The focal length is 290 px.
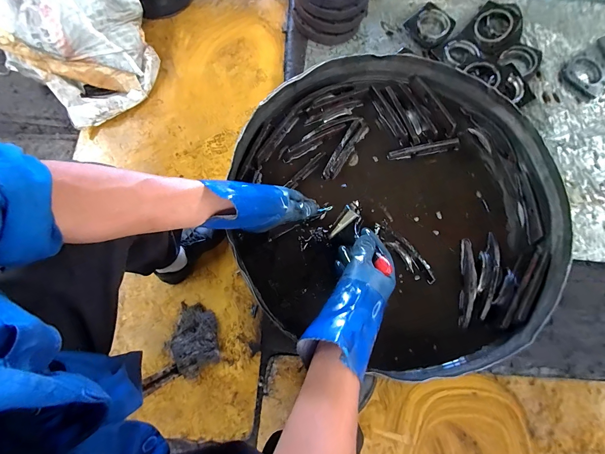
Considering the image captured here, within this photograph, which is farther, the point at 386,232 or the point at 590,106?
the point at 590,106

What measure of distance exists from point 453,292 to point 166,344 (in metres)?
0.741

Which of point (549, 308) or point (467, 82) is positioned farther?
point (467, 82)

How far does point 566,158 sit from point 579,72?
0.347 meters

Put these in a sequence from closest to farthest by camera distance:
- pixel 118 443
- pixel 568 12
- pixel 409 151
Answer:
pixel 118 443 → pixel 409 151 → pixel 568 12

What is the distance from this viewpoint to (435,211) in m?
0.536

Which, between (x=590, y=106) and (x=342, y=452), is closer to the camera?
(x=342, y=452)

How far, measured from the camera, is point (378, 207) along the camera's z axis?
1.792 ft

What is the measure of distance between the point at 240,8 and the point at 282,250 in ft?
3.597

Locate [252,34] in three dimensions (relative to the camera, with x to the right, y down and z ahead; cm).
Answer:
(-19.0, -72.5, 109.2)

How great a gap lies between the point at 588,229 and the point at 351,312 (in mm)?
945

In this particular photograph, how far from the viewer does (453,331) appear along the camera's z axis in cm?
47.8

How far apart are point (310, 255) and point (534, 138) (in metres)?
0.457

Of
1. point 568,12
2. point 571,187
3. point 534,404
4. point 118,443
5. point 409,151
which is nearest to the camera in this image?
point 118,443

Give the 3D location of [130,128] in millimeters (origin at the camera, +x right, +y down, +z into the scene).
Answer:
(-585, -333, 987)

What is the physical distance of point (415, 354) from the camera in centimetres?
47.5

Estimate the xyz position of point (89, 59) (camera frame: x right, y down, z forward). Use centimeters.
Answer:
(-66.7, -52.6, 90.9)

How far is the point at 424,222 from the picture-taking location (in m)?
0.531

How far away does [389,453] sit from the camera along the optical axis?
29.88 inches

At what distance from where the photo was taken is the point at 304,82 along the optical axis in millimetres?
582

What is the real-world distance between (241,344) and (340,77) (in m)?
0.719

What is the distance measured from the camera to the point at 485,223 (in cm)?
53.2

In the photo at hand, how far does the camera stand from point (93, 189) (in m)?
0.326
